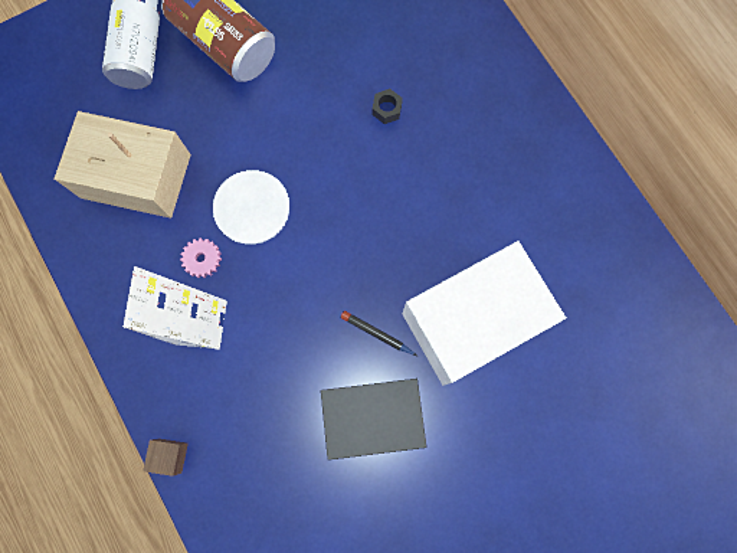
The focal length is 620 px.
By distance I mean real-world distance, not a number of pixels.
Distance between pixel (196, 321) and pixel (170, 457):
13.6 cm
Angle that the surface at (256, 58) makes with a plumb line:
0°
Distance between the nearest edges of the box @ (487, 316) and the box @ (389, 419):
2.3 cm
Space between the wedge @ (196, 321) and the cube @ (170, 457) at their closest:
9.8 cm
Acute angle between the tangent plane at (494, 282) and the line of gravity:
90°
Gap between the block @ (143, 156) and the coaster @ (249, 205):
4.2 cm
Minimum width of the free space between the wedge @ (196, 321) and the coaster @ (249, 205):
6.6 cm
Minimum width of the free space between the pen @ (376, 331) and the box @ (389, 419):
2.5 cm
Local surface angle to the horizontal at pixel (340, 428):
0°
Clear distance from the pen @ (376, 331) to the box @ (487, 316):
0.8 cm
